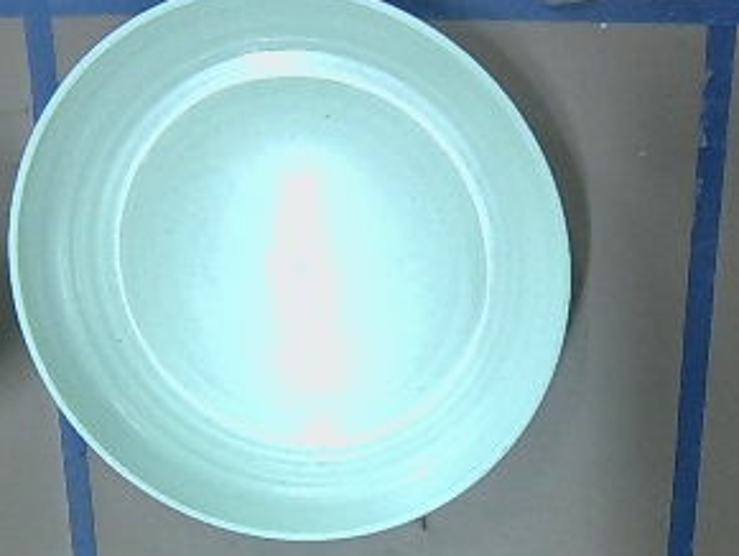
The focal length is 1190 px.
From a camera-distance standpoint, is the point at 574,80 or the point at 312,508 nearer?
the point at 574,80

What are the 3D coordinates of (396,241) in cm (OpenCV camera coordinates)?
(1.0, -1.3, 43.4)

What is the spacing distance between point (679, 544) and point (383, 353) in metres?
0.138

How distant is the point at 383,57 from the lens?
1.353 ft

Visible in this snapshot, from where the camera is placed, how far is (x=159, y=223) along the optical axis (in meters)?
0.445

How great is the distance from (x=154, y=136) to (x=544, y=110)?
137 millimetres

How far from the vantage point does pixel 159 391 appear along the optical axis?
0.456 m

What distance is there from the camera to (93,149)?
43.3 cm

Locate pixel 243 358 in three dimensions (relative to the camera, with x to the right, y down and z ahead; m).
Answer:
(-0.047, 0.030, 0.452)

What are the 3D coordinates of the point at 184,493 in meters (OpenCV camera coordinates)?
(-0.069, 0.081, 0.448)

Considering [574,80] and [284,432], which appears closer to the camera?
[574,80]

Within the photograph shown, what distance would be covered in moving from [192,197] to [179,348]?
2.24 inches

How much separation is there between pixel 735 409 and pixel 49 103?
0.873 feet

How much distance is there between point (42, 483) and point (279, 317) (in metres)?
0.124

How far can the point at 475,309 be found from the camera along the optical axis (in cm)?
43.2

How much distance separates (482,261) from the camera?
428mm

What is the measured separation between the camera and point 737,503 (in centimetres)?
44.4

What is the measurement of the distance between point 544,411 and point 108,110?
0.189m

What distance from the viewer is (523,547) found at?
46.1 centimetres

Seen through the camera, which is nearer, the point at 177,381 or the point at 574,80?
the point at 574,80

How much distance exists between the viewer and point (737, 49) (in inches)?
16.08
